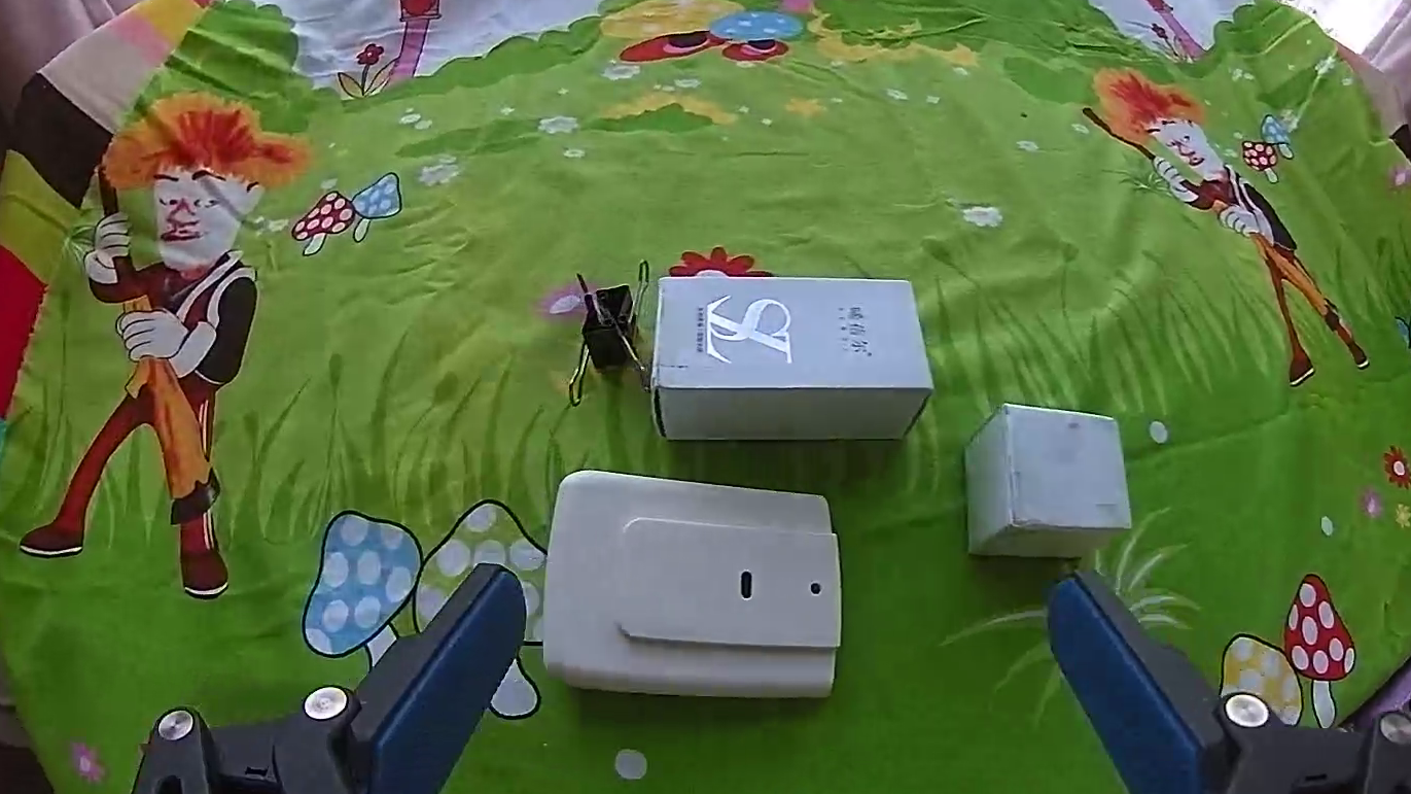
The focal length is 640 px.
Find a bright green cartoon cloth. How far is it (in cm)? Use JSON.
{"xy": [306, 210], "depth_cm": 24.2}
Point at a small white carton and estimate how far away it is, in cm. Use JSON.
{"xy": [1043, 471], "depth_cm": 18.0}
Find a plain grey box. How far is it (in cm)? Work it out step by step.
Location: (751, 358)
Opposite edges: (654, 357), (926, 357)
Apparent size = 926 − 654 = 272 px
Actual size ≈ 8.2 cm
Depth = focal length × actual size / apparent size = 640 × 8.2 / 272 = 19.3 cm
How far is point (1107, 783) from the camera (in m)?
0.165
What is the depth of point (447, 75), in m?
0.301
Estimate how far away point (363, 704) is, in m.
0.066
